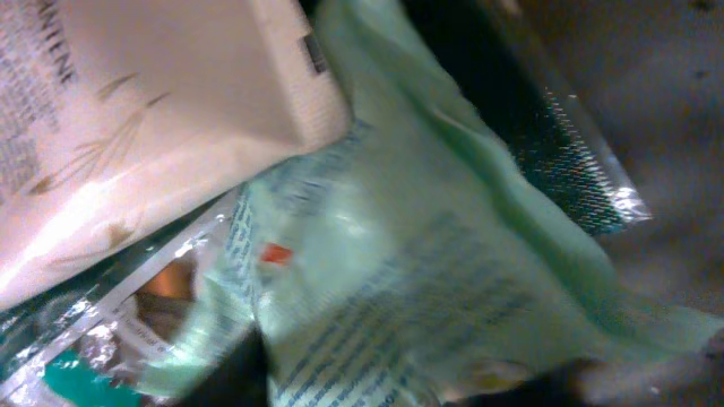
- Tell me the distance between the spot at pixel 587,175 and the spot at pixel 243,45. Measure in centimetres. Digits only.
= 8.1
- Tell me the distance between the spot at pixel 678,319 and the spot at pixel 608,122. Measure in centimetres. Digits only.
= 5.7
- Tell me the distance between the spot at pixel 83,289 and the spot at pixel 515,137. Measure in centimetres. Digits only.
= 12.7
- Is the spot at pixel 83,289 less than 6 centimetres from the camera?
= No.
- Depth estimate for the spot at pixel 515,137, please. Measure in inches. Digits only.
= 3.4
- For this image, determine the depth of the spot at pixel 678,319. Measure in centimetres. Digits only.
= 9.5
